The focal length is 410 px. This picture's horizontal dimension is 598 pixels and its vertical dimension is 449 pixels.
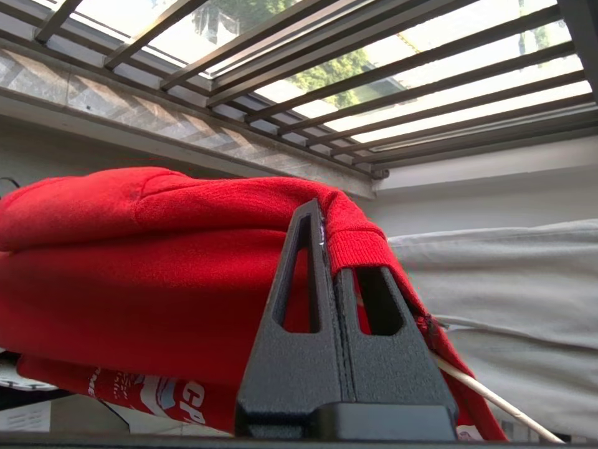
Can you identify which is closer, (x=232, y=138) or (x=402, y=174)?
(x=232, y=138)

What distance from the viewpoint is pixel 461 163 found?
149.7 cm

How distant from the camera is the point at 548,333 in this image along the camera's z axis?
0.760 metres

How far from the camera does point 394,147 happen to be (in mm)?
1508

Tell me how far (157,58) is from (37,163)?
0.432 meters

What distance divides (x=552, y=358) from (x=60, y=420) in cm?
99.4

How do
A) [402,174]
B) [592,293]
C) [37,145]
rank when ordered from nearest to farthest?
[592,293] < [37,145] < [402,174]

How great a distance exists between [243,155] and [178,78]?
1.133ft

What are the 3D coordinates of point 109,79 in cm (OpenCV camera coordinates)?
(-41.8, -31.9, 88.7)

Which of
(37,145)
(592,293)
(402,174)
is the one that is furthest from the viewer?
(402,174)

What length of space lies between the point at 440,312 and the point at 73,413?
83.1 cm

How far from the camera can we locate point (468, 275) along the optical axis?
87.5cm

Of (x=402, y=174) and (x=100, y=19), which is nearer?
(x=100, y=19)

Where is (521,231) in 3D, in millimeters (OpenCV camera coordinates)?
(444, 13, 822)

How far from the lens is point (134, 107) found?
968 mm

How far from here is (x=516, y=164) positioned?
4.532 feet

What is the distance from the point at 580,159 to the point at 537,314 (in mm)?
737

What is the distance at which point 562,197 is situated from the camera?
1.297 metres

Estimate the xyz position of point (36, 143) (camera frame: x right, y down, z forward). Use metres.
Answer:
(-0.682, -0.209, 1.034)

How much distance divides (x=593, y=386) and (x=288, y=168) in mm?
973

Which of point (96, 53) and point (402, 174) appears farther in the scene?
point (402, 174)

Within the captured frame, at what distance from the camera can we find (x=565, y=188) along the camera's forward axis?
129.4 centimetres

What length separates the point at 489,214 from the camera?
1.440 meters
